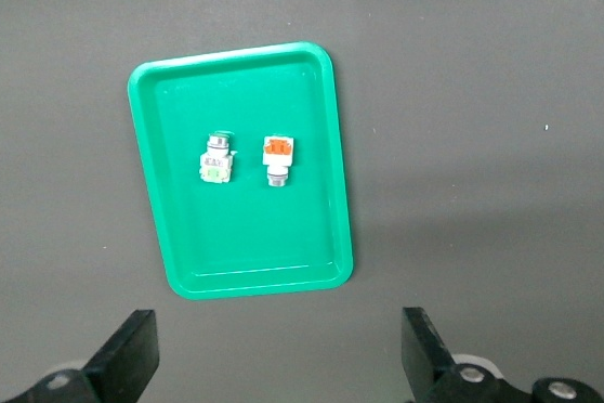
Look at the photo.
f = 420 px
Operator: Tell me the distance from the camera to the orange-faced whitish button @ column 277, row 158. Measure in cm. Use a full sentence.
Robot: The picture puts the orange-faced whitish button @ column 277, row 158 at a depth of 55.1 centimetres.
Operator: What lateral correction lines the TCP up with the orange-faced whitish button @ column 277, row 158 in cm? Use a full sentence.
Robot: The lateral move that lines the hand up with the orange-faced whitish button @ column 277, row 158 is 2.9 centimetres to the left.
